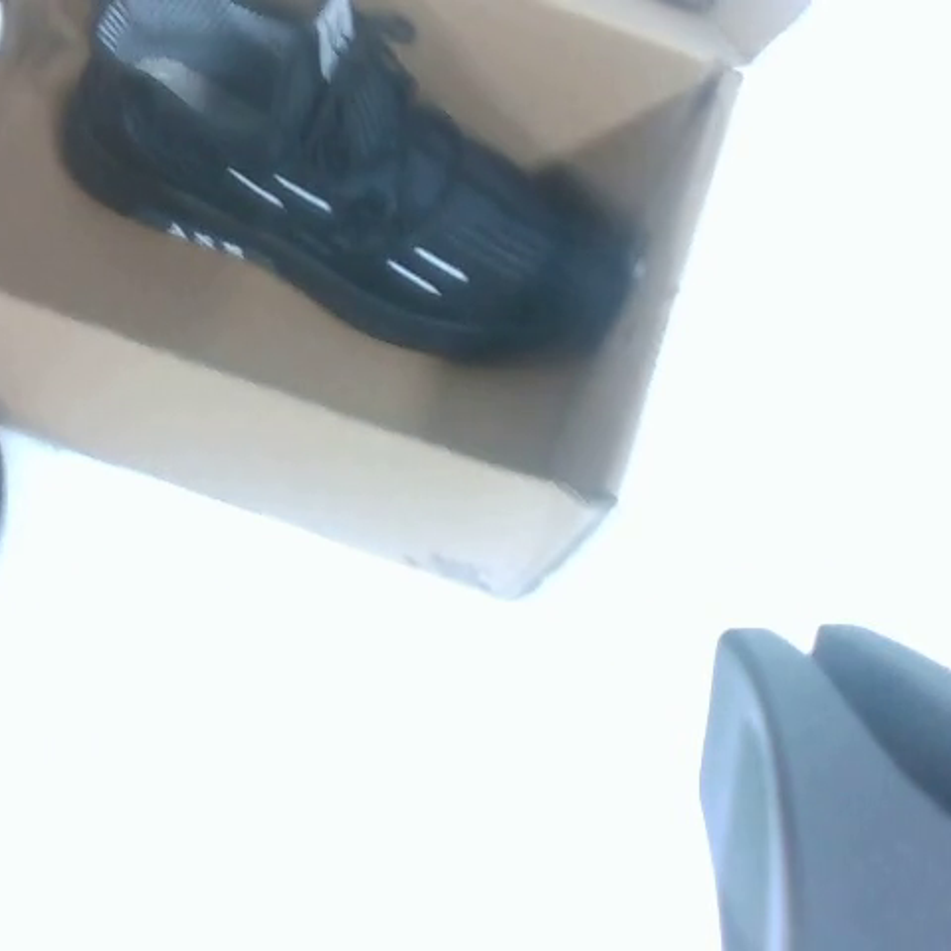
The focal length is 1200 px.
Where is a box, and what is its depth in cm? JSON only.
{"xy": [298, 456], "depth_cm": 44.2}
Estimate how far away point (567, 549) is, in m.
0.440
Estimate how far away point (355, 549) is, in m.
0.509
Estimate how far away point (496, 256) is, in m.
0.514
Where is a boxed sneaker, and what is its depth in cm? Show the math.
Pixel: (339, 187)
Opposite edges: (298, 288), (405, 68)
Span in the image = √((405 - 298)² + (288 - 68)²) = 245 px
Physical span ≈ 10.5 cm
Distance = focal length · physical span / span in the image = 1200 · 10.5 / 245 = 51.4 cm
